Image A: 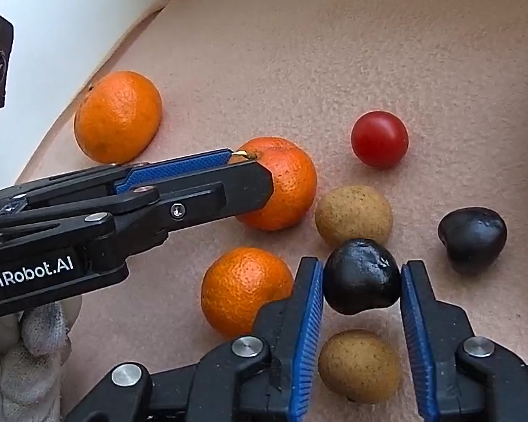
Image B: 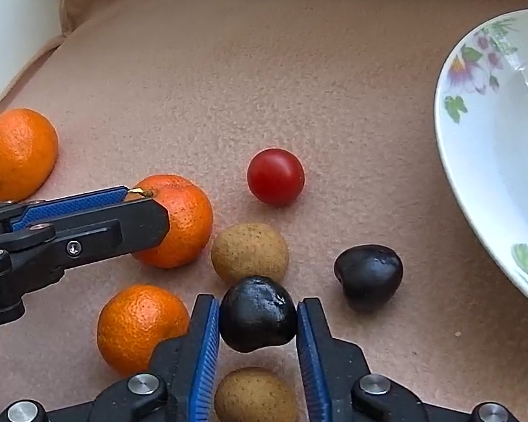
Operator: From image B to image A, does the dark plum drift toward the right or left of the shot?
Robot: right
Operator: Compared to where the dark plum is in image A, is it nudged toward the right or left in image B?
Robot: left
